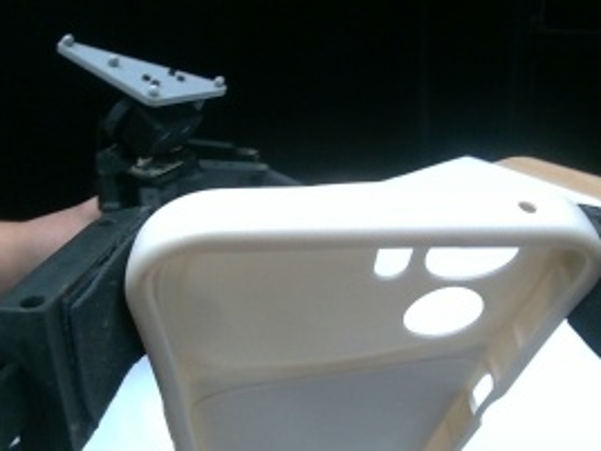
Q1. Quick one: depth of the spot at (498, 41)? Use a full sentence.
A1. From where the picture was taken, the spot at (498, 41) is about 142.1 centimeters away.

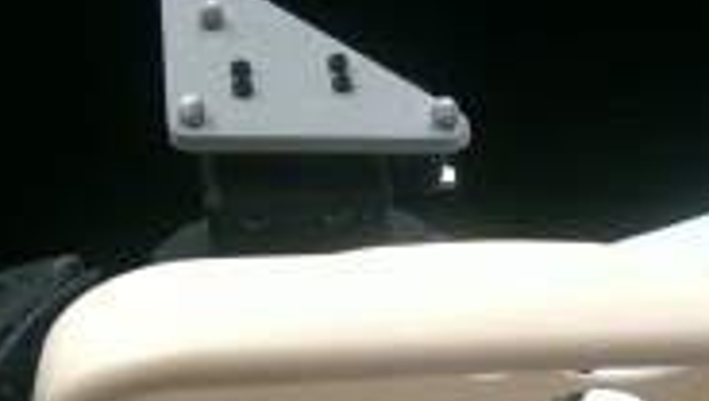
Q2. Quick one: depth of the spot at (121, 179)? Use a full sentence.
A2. From where the picture was taken, the spot at (121, 179) is about 108.4 centimeters away.

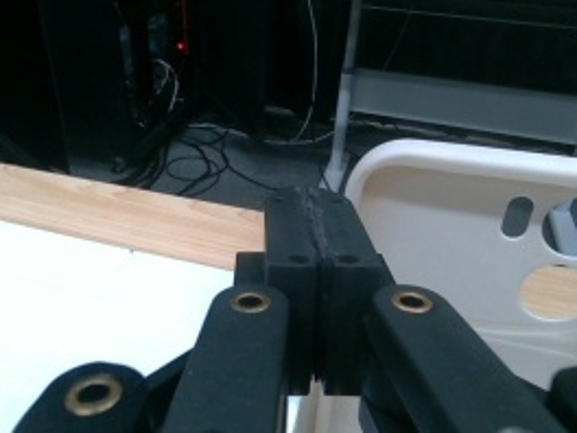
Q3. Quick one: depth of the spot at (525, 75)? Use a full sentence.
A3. From where the picture was taken, the spot at (525, 75) is about 159.3 centimeters away.

